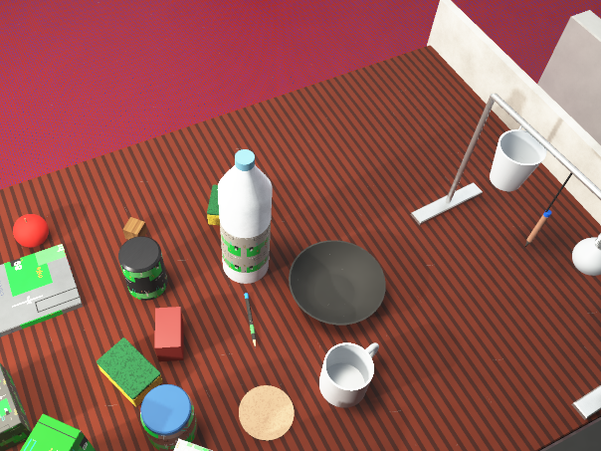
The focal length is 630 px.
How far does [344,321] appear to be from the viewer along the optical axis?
44.47 inches

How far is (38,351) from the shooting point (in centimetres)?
107.9

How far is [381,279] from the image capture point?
3.813 ft

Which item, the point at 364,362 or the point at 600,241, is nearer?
the point at 600,241

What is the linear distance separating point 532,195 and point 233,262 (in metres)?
0.65

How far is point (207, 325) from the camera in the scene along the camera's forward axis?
113.1cm

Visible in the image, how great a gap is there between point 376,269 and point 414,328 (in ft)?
0.41

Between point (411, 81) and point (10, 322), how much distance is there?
1023mm

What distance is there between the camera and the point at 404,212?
1.30m

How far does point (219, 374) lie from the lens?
108.1cm

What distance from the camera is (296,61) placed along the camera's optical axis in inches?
110.33

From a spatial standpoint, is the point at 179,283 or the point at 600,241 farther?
the point at 179,283

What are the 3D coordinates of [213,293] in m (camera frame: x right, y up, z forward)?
(-0.162, -0.125, 1.168)

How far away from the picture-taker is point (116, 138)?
2.49 meters

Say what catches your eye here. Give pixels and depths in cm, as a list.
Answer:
- can (143, 268): 106.2 cm
- block (169, 334): 105.4 cm
- bottle (245, 219): 101.2 cm

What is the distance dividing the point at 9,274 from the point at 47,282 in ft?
0.25

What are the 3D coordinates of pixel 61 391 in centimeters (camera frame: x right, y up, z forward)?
(-40.3, -28.0, 104.3)
